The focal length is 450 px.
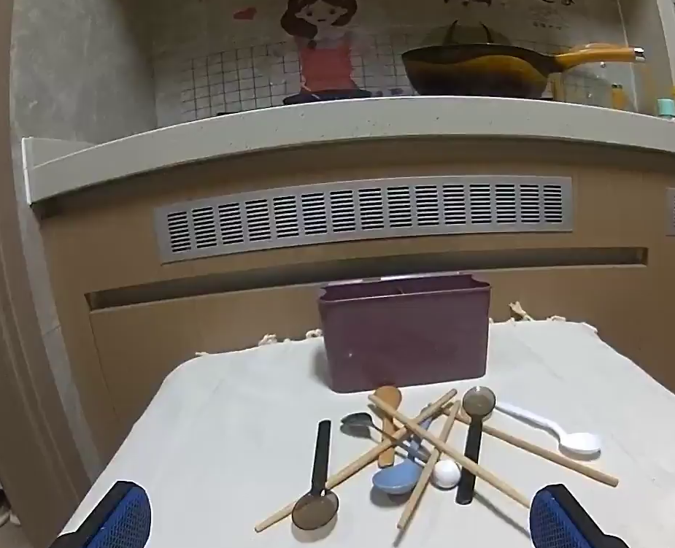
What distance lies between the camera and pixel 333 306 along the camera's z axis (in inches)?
17.99

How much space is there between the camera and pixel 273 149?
56.9 cm

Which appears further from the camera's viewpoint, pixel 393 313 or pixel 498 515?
pixel 393 313

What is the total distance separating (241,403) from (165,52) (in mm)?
1042

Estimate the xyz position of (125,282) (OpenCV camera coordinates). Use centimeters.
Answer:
(-30.9, 0.3, 60.6)

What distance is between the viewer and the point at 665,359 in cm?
62.8

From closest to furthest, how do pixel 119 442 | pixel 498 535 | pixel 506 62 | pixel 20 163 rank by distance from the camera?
pixel 498 535
pixel 20 163
pixel 119 442
pixel 506 62

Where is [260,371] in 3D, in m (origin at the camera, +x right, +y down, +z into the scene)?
(-0.098, 0.121, 0.549)

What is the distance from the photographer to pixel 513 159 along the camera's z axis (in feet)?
1.900

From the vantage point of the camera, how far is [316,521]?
0.857 feet

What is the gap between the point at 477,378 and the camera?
0.475 meters

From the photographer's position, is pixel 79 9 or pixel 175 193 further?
pixel 79 9

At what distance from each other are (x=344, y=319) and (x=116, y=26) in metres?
0.904

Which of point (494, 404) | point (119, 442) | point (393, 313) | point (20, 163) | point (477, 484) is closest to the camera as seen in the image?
point (477, 484)

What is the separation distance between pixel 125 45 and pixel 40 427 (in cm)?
86.1

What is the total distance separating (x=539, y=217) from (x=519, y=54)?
34.9 cm

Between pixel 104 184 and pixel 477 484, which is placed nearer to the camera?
pixel 477 484

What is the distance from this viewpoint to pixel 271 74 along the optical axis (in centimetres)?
109.1

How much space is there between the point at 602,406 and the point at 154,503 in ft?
1.387

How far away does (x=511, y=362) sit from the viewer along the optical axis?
507mm

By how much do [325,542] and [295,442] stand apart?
0.134 m

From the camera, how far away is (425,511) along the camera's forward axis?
0.273 metres

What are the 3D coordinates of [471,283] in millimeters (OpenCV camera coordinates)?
(155, 8, 506)
